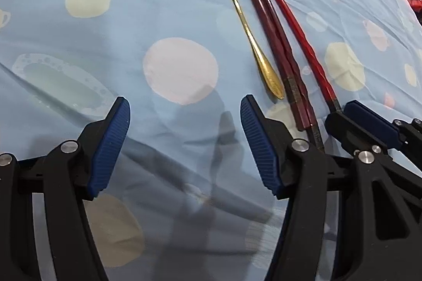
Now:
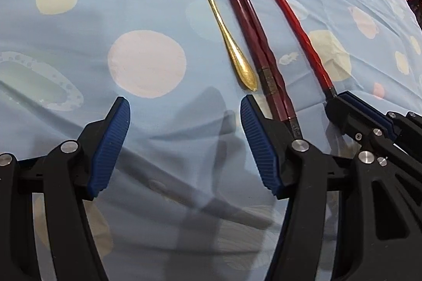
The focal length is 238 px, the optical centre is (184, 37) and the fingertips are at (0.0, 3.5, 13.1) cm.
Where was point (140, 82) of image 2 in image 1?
[175, 88]
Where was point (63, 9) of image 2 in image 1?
[95, 13]
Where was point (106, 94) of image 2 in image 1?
[142, 100]
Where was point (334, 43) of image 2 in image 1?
[350, 55]
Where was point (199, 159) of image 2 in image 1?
[230, 163]
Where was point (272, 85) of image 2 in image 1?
[296, 94]
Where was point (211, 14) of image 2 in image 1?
[239, 24]
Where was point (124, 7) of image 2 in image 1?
[157, 14]
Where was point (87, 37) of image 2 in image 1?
[120, 42]
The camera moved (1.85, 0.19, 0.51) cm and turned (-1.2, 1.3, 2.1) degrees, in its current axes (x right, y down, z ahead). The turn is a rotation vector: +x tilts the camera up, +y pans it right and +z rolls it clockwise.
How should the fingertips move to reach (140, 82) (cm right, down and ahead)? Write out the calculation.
Same point in image 1: (175, 88)
Lens distortion: small
With the camera's turn undone = (175, 88) rotated by (1.2, -1.3, -2.1) degrees = (171, 83)
Disparity in x = 171 - 140 = 31 px
Pixels from centre = 171 - 184 = -13 px
Depth = (focal length * move right - pixels from centre * move ahead) / disparity = (238 * 1.85 - (-13) * 0.51) / 31 = (440.3 - (-6.63)) / 31 = 446.93 / 31 = 14.4 cm
Right of the camera = (x - centre x) * depth / focal length = (140 - 184) * 14.4 / 238 = -2.7 cm
Down from the camera = (y - centre y) * depth / focal length = (82 - 37) * 14.4 / 238 = 2.7 cm
From the fingertips = (right, down, depth) - fingertips = (-2.7, 2.7, 14.4) - (0.0, 3.5, 13.1) = (-2.7, -0.8, 1.3) cm
Is that point where the fingertips would close? no
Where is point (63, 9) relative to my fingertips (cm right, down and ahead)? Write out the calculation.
Same point in image 1: (95, 13)
Lens distortion: too large to triangulate
Depth by eye: about 15.4 cm
Right of the camera: about -8.6 cm
Down from the camera: about -2.0 cm
From the fingertips = (right, down, depth) - fingertips = (-8.6, -2.0, 15.4) - (0.0, 3.5, 13.1) = (-8.6, -5.5, 2.3) cm
Is that point where the fingertips would close? no
